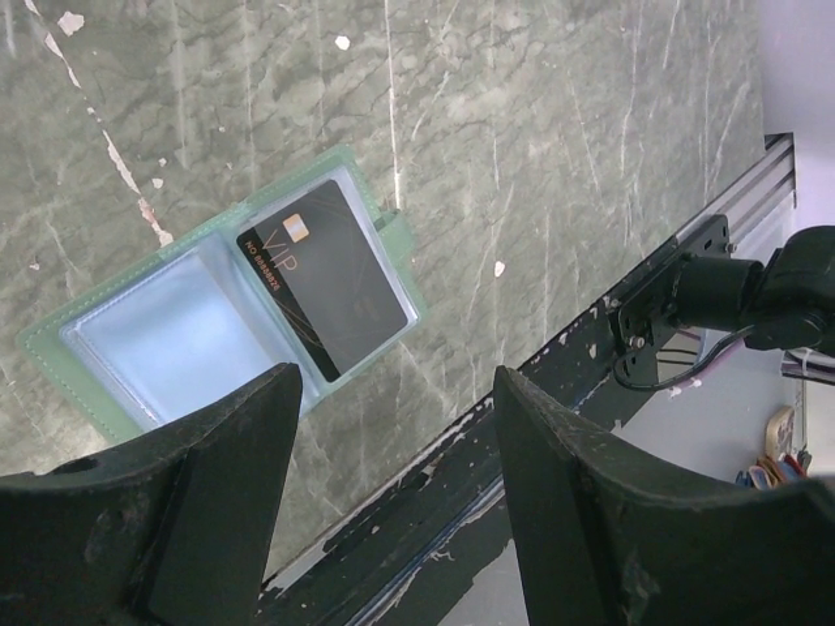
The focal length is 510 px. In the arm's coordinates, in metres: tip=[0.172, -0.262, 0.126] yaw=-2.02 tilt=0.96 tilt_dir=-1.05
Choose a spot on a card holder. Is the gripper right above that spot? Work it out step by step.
Card holder: pixel (296, 277)
Going straight down, the gripper lands at: (420, 380)
Gap right in the image ≈ 0.011 m (measured in the arm's xy plane; from this camera angle, the point appears left of the landing spot)
Gap up in the image ≈ 0.025 m
Image right, in the arm's axes = (cos(yaw), sin(yaw)) = (cos(-2.02), sin(-2.02)) = (-0.434, -0.901)
Image up, in the arm's axes = (-sin(yaw), cos(yaw)) = (0.901, -0.434)
Move = gap right * image right + gap up * image up = 0.011 * (-0.434, -0.901) + 0.025 * (0.901, -0.434) = (0.018, -0.021) m
Goal = tip + move = (0.172, -0.262) + (0.018, -0.021) = (0.190, -0.283) m
Length of the move = sqrt(0.018^2 + (-0.021)^2) = 0.028 m
Lined up (within 0.02 m)? 0.028 >= 0.02, so no
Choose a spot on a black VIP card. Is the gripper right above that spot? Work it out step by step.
Black VIP card: pixel (308, 253)
Going straight down, the gripper lands at: (420, 380)
Gap right in the image ≈ 0.016 m (measured in the arm's xy plane; from this camera angle, the point appears left of the landing spot)
Gap up in the image ≈ 0.036 m
Image right, in the arm's axes = (cos(yaw), sin(yaw)) = (cos(-2.02), sin(-2.02)) = (-0.434, -0.901)
Image up, in the arm's axes = (-sin(yaw), cos(yaw)) = (0.901, -0.434)
Move = gap right * image right + gap up * image up = 0.016 * (-0.434, -0.901) + 0.036 * (0.901, -0.434) = (0.025, -0.030) m
Goal = tip + move = (0.172, -0.262) + (0.025, -0.030) = (0.197, -0.292) m
Length of the move = sqrt(0.025^2 + (-0.030)^2) = 0.039 m
Lined up (within 0.02 m)? 0.039 >= 0.02, so no
